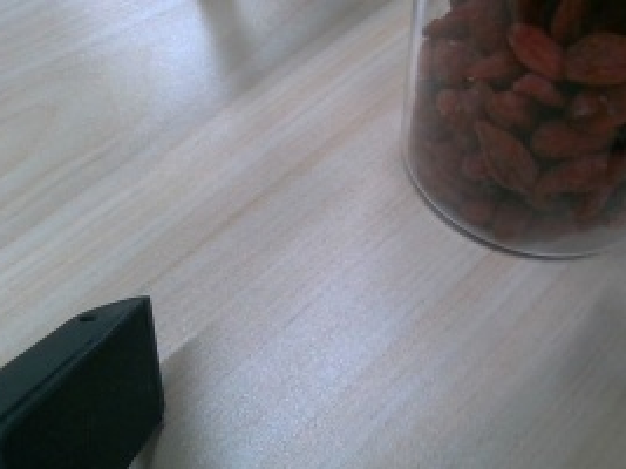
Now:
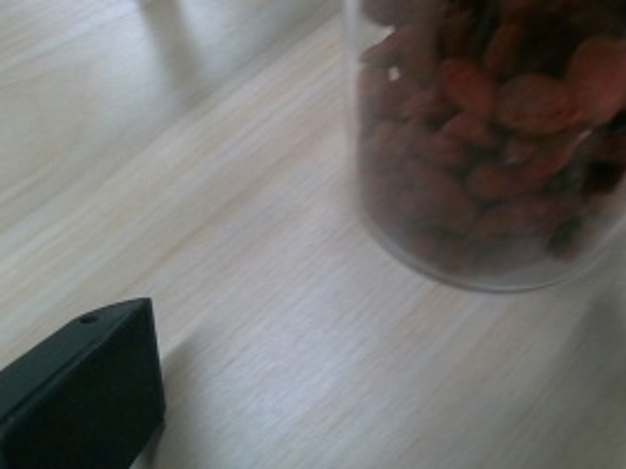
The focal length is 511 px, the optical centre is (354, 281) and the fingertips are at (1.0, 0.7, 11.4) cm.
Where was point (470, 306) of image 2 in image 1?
[521, 272]
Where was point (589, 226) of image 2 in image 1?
out of view
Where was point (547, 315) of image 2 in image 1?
[593, 285]
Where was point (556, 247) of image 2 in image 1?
[610, 211]
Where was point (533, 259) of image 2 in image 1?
[587, 223]
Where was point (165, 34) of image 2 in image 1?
[222, 19]
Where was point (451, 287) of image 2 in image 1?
[504, 253]
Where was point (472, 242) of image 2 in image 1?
[528, 206]
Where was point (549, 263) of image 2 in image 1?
[602, 228]
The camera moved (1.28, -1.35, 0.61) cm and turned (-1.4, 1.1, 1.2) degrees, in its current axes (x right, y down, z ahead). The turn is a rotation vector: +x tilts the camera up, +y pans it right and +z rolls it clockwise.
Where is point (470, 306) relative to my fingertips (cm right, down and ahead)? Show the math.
In image 1: (521, 272)
Lens distortion: small
With the camera's turn undone = (521, 272) rotated by (1.4, -1.1, -1.2) degrees = (510, 256)
Parallax in y = 256 − 306 = -50 px
Pixels from centre = 256 − 281 = -25 px
Depth = (focal length × move down − pixels from centre × move ahead) ÷ parallax = (511 × (-1.35) − (-25) × 0.61) ÷ (-50) = (-689.85 − (-15.25)) ÷ (-50) = -674.6 ÷ (-50) = 13.5 cm
Right of the camera = (x − centre x) × depth ÷ focal length = (470 − 354) × 13.5 ÷ 511 = 3.1 cm
Down from the camera = (y − centre y) × depth ÷ focal length = (306 − 281) × 13.5 ÷ 511 = 0.7 cm
From the fingertips = (right, down, depth) − fingertips = (3.1, 0.7, 13.5) − (1.0, 0.7, 11.4) = (2.1, 0.0, 2.1) cm
Between the fingers? no
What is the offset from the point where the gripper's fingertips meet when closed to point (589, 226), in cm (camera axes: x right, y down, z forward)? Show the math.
In image 1: out of view, so can't triangulate
Depth by eye ≈ 11.9 cm
Right of the camera = (x − centre x) × depth ÷ focal length = (589 − 354) × 11.9 ÷ 511 = 5.5 cm
Down from the camera = (y − centre y) × depth ÷ focal length = (226 − 281) × 11.9 ÷ 511 = -1.3 cm
From the fingertips = (right, down, depth) − fingertips = (5.5, -1.3, 11.9) − (1.0, 0.7, 11.4) = (4.5, -2.0, 0.5) cm
Between the fingers? maybe
